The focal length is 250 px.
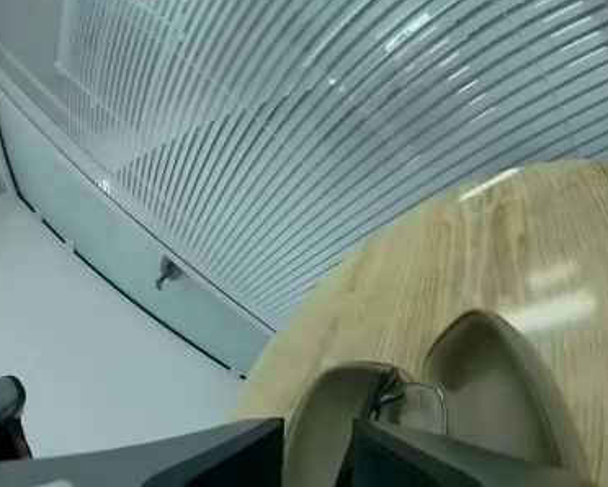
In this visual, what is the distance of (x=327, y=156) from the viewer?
45.6 cm

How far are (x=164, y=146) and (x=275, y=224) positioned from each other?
343mm

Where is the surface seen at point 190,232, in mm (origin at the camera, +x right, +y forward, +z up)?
(-347, 736, 41)

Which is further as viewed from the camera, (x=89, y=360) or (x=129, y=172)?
(x=89, y=360)

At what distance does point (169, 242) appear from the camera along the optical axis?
0.80 meters

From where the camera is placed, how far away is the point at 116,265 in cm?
115.0

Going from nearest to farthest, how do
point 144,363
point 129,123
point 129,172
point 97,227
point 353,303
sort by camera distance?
point 353,303 → point 129,123 → point 129,172 → point 97,227 → point 144,363

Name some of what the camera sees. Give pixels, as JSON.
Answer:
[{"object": "thin dark-rimmed glasses", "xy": [406, 397]}, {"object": "open beige glasses case", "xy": [512, 378]}]

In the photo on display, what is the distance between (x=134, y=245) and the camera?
0.93 metres

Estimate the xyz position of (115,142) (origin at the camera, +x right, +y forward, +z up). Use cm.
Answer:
(-53.7, 62.3, 31.3)

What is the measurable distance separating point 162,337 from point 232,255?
117.1cm

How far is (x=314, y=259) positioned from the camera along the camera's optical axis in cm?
62.1

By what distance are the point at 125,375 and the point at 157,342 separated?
29.8 centimetres

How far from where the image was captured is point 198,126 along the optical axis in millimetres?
513

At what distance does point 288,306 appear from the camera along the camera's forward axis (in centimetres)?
77.6

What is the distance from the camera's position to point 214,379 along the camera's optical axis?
1503mm

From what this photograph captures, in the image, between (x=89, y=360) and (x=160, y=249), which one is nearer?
(x=160, y=249)

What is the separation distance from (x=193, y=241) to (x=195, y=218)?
0.310 ft
